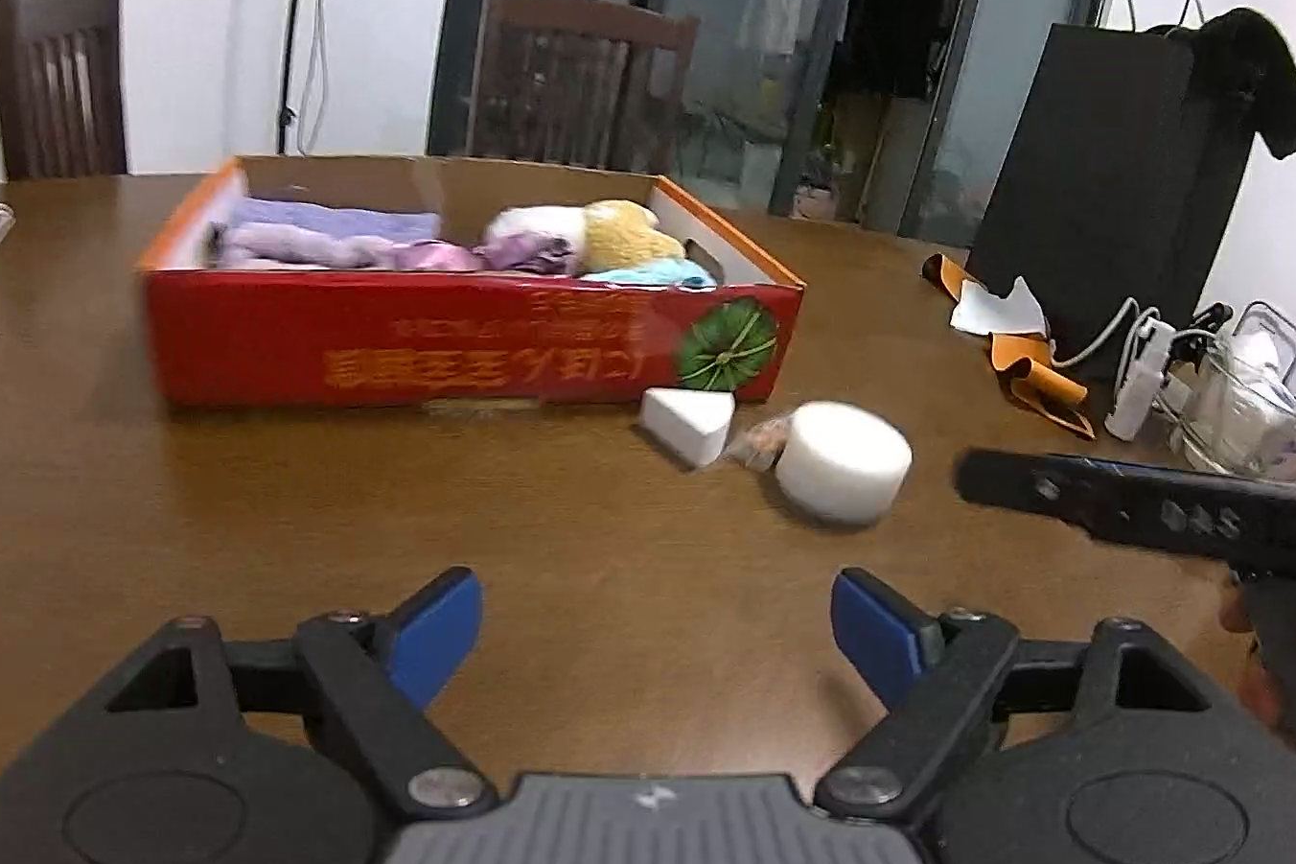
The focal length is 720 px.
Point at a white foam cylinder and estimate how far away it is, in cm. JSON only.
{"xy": [842, 464], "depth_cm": 30.9}
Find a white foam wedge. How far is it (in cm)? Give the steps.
Position in the image: (688, 423)
Endpoints: (642, 426), (730, 432)
Size in the image = sqrt((730 - 642)^2 + (432 - 426)^2) = 88 px
Physical size ≈ 4.4 cm
Distance from the camera = focal length * physical size / size in the image = 720 * 4.4 / 88 = 36.0 cm
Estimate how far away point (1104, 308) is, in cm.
53.6
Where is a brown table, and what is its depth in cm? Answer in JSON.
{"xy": [183, 512], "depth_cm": 23.2}
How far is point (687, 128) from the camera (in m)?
2.204
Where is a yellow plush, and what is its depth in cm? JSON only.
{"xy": [624, 234], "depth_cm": 45.2}
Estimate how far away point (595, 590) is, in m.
0.253
